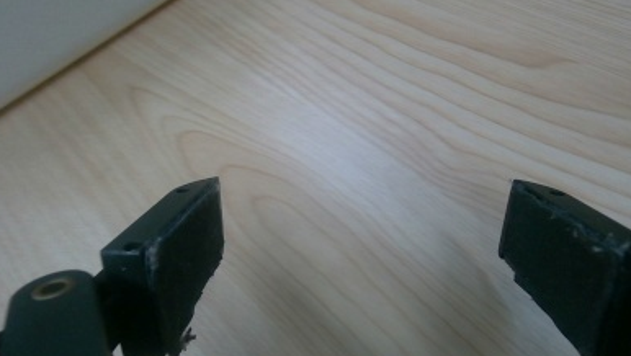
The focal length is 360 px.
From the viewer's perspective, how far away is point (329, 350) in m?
0.106

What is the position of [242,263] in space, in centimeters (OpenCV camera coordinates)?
(-2.5, 3.0, 12.4)

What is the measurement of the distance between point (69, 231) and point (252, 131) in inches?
3.23

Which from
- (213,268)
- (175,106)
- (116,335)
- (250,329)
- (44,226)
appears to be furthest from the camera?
(175,106)

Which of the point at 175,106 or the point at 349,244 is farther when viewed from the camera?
the point at 175,106

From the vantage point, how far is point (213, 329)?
0.114 m

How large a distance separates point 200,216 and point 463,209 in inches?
3.41

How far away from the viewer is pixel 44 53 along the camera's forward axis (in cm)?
18.1

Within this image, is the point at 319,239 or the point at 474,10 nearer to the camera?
the point at 319,239

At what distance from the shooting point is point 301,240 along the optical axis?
12.5 centimetres

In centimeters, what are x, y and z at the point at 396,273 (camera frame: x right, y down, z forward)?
(2.6, 3.1, 11.4)

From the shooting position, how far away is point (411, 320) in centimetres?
10.6

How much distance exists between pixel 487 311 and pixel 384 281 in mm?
31

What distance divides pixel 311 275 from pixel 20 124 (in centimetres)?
16.6

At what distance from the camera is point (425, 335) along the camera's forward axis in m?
0.104

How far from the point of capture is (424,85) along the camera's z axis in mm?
152

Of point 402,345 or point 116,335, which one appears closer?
point 116,335

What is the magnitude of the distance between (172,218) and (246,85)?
0.107 m

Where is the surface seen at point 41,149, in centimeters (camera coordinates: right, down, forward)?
(-12.7, -1.3, 16.7)

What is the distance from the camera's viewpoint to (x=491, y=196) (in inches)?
4.81

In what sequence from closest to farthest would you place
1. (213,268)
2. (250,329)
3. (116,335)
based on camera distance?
(116,335) → (213,268) → (250,329)

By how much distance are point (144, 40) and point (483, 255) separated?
0.199 metres

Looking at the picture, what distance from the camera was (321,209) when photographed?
13.0 centimetres
